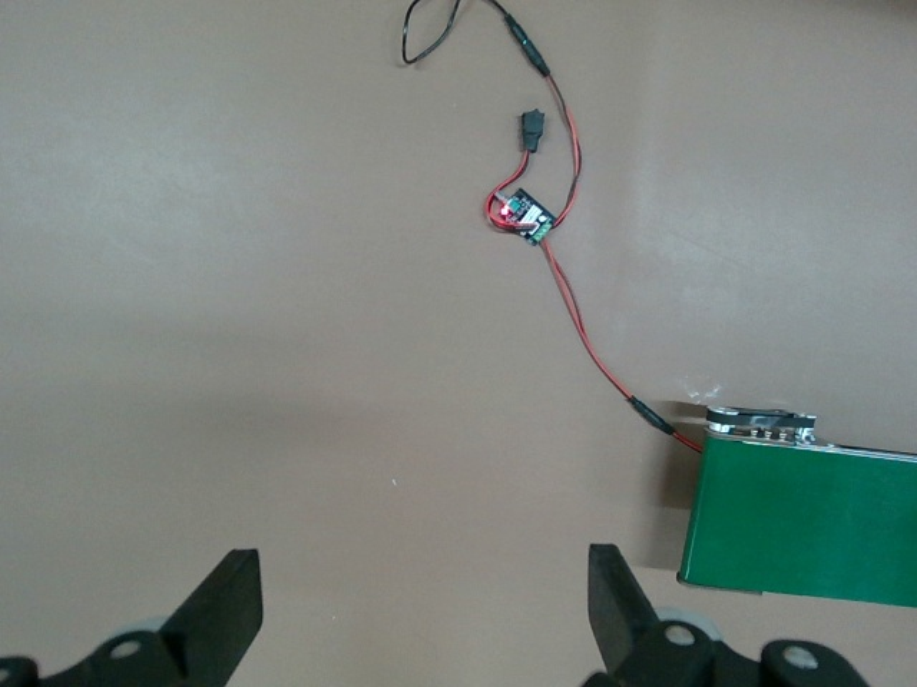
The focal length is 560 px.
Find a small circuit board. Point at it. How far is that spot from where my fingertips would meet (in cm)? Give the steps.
Where the fingertips would meet: at (428, 559), depth ≈ 16.4 cm
Small circuit board: at (520, 208), depth ≈ 54.7 cm
Forward = object depth - fingertip depth = 54.7 - 16.4 = 38.3 cm
Right of the fingertips ≈ 6.7 cm
Down from the fingertips ≈ -20.2 cm
Distance = √(forward² + right² + down²) = √(38.3² + 6.7² + (-20.2)²) = 43.8 cm
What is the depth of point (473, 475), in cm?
59.3
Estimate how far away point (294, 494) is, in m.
0.591
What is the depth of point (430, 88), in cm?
54.0
